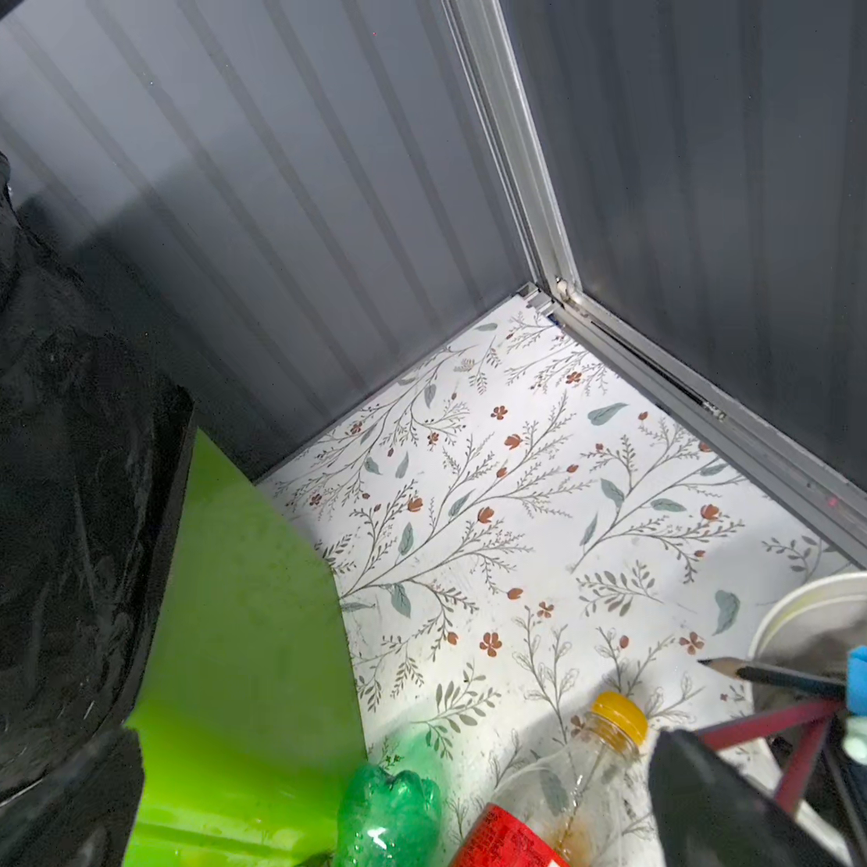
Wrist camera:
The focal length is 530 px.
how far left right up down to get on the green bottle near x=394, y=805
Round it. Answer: 0.00 m to the right; 0.21 m down
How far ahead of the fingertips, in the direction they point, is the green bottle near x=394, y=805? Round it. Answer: 0.12 m
